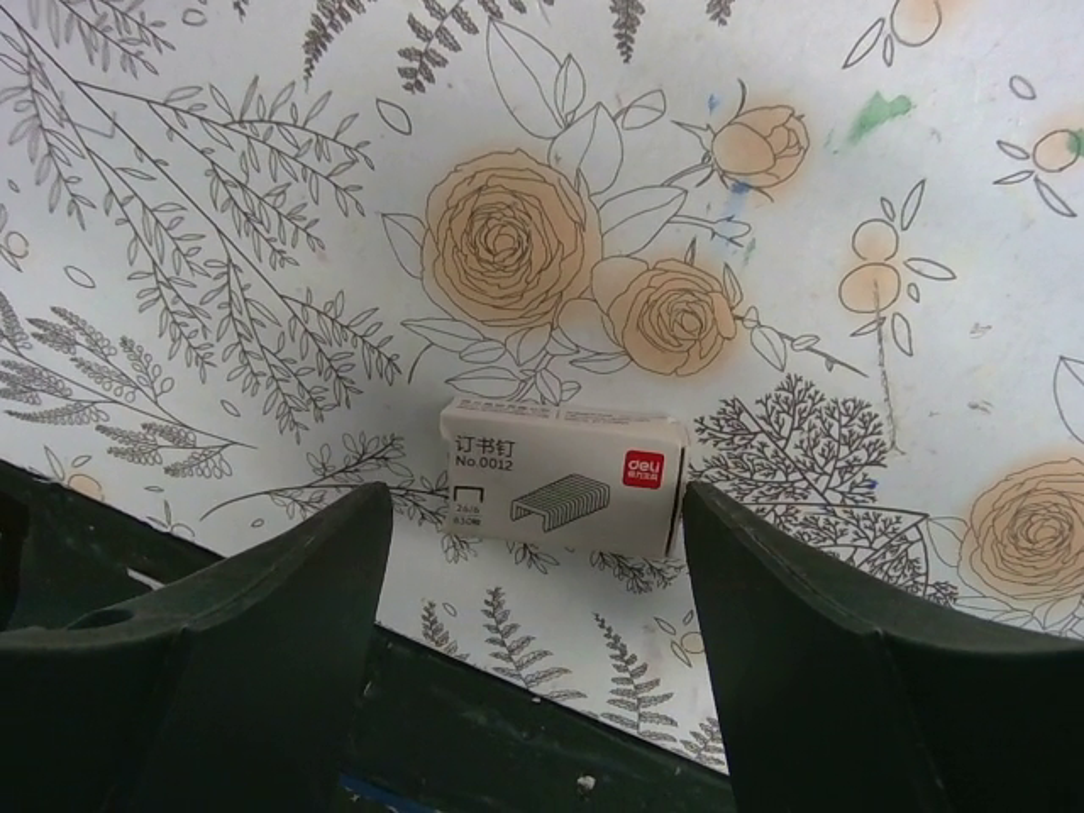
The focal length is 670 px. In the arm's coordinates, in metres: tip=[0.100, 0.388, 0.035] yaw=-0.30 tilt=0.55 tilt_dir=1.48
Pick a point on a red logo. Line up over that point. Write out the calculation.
Red logo: pixel (644, 470)
Spot straight below the gripper: (539, 490)
Error right in the picture ≈ 0.024 m
Error up in the picture ≈ 0.007 m
Picture right, in the arm's axes = (cos(yaw), sin(yaw)) = (cos(-0.30), sin(-0.30)) = (0.955, -0.296)
Picture up, in the arm's axes = (-sin(yaw), cos(yaw)) = (0.296, 0.955)
Move = error right × picture right + error up × picture up = 0.024 × (0.955, -0.296) + 0.007 × (0.296, 0.955) = (0.025, 0.000) m
Goal = tip + move = (0.100, 0.388) + (0.025, 0.000) = (0.125, 0.388) m
Distance to move = √(0.025² + 0.000²) = 0.025 m
Lined up already (within 0.02 m)? 0.025 ≥ 0.02, so no
